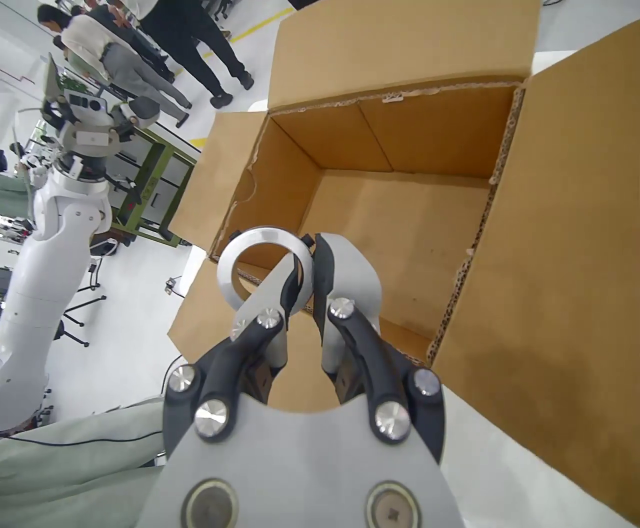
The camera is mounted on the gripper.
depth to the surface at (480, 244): 0.157 meters.
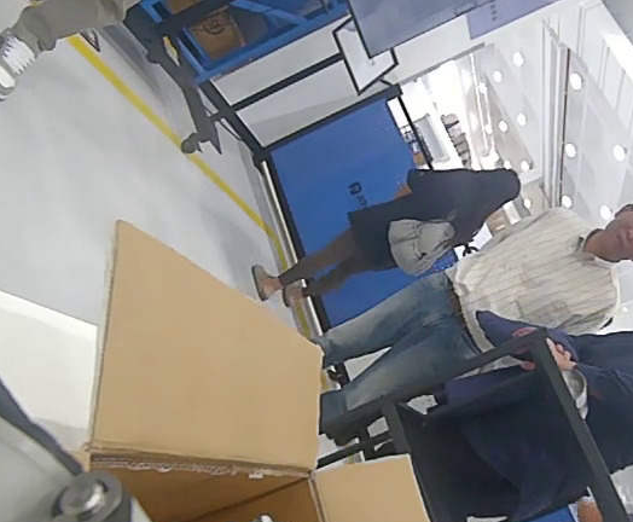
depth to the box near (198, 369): 0.365 meters.
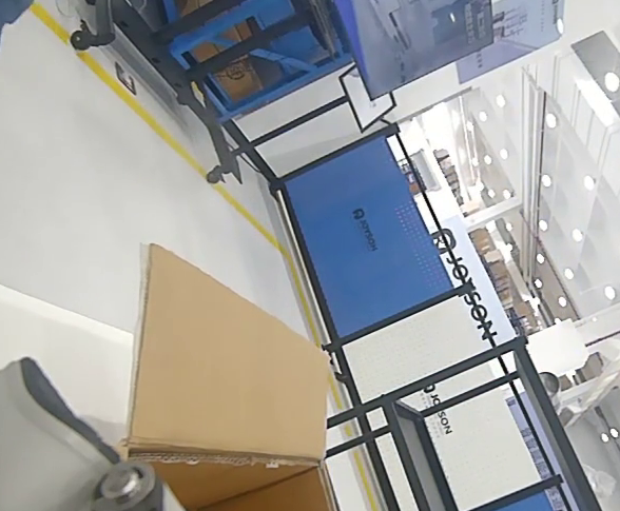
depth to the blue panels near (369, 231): 3.638 meters.
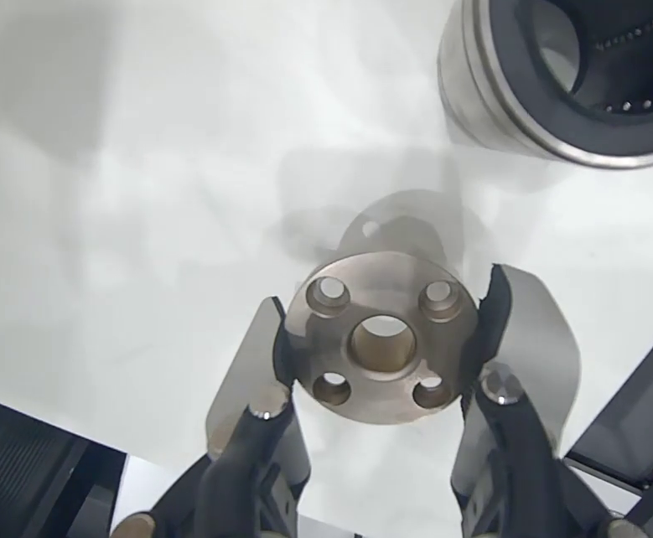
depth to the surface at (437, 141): 0.129 meters.
